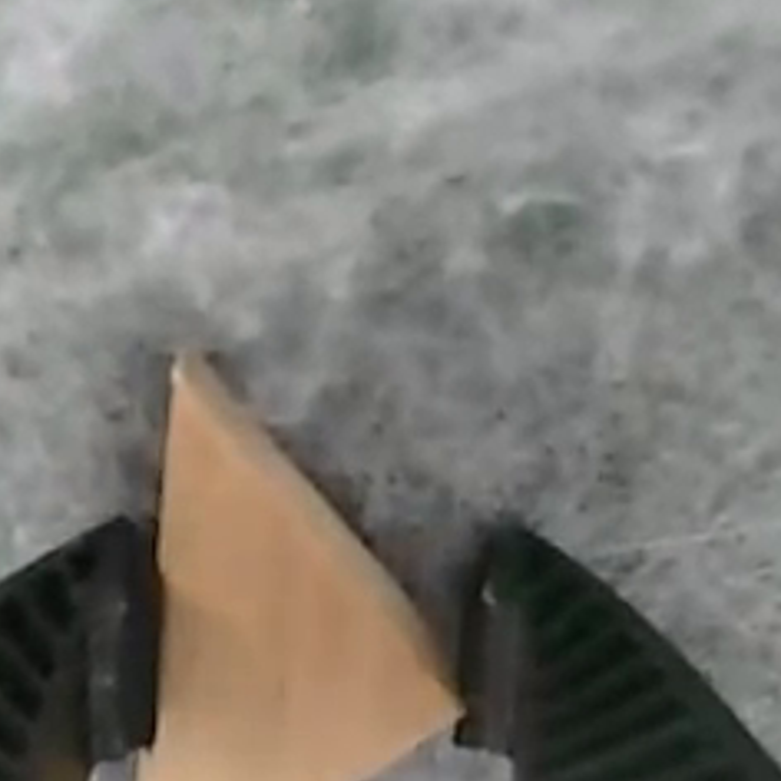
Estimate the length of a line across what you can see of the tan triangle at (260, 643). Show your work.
Physical span ≈ 2.1 cm
Opposite edges: (161, 635), (441, 659)
Span in the image = sqrt((441 - 161)^2 + (659 - 635)^2) = 281 px
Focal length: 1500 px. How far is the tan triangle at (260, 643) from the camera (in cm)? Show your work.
Depth = focal length * physical span / span in the image = 1500 * 2.1 / 281 = 11.2 cm
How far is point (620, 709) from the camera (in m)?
0.102
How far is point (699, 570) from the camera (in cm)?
11.9
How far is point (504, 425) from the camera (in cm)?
11.5
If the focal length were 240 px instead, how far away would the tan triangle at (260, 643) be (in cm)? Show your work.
Depth = focal length * physical span / span in the image = 240 * 2.1 / 281 = 1.8 cm
